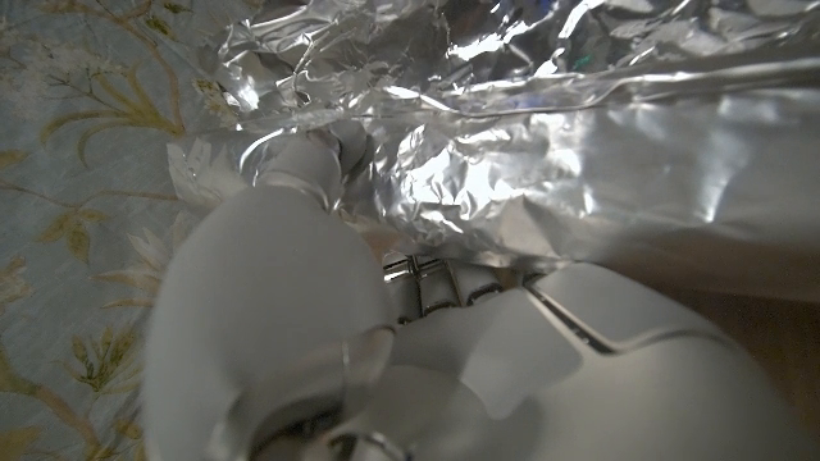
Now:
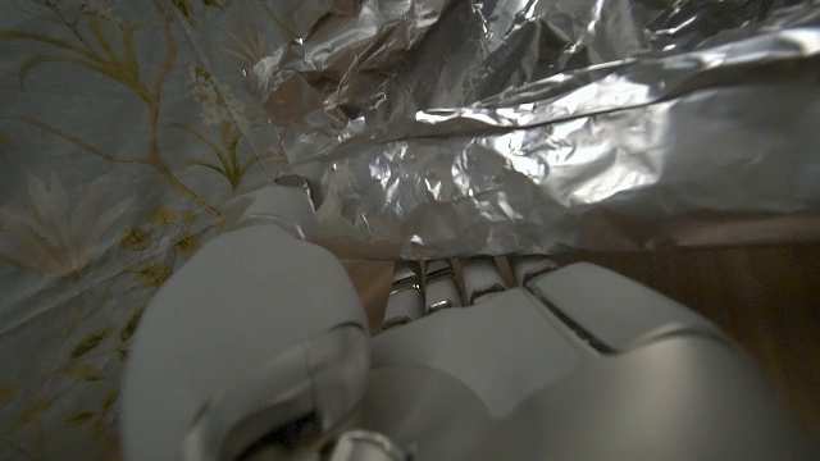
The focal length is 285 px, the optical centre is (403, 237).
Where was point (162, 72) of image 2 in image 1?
[174, 101]
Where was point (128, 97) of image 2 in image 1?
[162, 138]
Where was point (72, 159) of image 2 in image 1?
[150, 211]
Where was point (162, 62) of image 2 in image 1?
[169, 91]
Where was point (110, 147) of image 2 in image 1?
[171, 189]
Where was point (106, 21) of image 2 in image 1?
[111, 73]
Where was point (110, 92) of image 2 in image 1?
[147, 140]
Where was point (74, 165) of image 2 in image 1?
[155, 215]
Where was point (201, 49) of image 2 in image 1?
[193, 61]
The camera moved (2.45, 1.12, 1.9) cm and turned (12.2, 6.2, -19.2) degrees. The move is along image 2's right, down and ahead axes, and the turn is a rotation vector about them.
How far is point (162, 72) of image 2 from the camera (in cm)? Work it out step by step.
Match in image 1: (174, 101)
Lens distortion: small, but non-square pixels can throw off triangulation
Depth by eye ≈ 38.3 cm
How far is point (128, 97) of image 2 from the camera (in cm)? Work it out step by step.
Match in image 1: (162, 138)
Lens distortion: small, but non-square pixels can throw off triangulation
Depth by eye ≈ 35.1 cm
